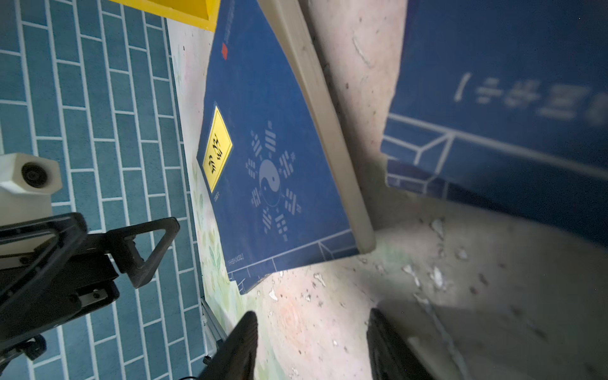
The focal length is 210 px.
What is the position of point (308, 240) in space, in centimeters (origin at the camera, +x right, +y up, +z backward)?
(0.0, -1.8, -9.7)

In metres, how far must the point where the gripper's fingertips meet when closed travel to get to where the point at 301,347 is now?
0.078

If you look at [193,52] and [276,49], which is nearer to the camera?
[276,49]

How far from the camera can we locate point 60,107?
44.8 centimetres

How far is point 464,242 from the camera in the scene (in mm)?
65

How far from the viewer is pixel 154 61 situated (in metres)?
0.552

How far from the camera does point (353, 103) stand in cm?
9.3

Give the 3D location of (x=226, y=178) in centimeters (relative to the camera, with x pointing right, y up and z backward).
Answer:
(-6.7, 1.5, -17.3)

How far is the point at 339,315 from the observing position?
0.115 meters

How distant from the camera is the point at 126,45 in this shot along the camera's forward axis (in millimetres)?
523

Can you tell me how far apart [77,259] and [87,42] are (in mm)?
563

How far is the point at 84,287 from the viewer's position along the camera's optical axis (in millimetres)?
184

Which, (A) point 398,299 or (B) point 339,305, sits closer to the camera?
(A) point 398,299

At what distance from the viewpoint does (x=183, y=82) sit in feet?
1.428

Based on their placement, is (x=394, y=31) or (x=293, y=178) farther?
(x=293, y=178)

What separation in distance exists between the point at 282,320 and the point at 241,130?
0.461ft

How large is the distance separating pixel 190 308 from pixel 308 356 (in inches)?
21.07

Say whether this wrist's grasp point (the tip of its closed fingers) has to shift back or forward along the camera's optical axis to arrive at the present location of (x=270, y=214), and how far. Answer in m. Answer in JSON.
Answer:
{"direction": "forward", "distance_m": 0.029}

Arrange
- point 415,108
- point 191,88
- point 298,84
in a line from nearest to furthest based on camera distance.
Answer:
point 415,108 → point 298,84 → point 191,88

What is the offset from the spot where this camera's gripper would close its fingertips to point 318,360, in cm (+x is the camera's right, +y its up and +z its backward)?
(0.7, -4.6, -4.3)

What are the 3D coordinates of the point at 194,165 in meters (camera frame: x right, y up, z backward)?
(-0.235, 0.064, -0.438)

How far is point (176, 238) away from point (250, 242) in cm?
49.9

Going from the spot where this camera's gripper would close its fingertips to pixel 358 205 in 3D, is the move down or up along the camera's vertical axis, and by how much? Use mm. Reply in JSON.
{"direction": "up", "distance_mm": 48}

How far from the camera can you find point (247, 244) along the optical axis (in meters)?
0.159

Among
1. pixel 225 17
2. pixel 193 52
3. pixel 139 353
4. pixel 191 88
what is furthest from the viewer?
pixel 139 353

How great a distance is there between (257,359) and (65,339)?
0.475 meters

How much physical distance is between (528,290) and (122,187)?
0.659 metres
